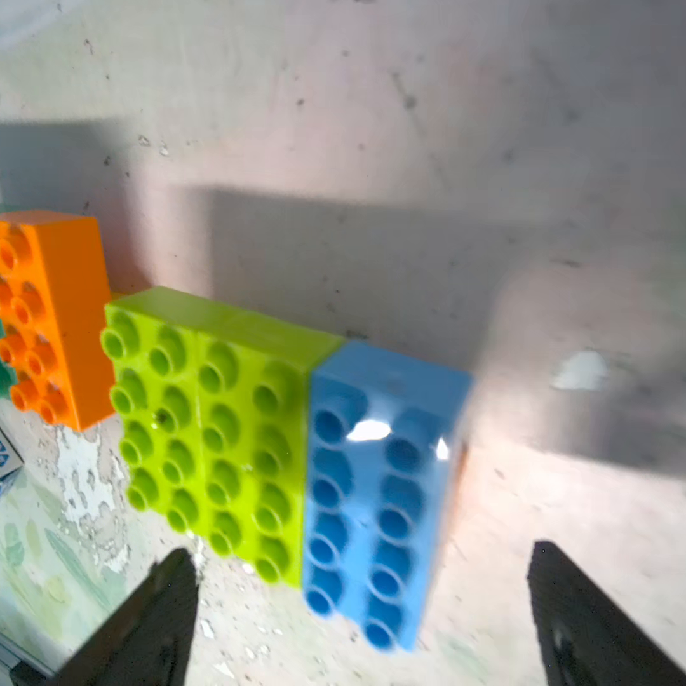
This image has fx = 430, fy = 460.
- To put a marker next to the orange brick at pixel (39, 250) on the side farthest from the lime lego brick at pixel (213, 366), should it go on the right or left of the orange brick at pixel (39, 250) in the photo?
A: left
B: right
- A: left
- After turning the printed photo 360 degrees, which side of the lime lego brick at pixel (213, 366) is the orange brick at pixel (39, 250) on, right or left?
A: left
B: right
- A: left
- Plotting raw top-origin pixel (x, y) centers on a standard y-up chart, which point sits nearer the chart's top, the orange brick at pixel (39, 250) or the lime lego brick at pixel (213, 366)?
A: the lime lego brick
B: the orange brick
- A: the lime lego brick
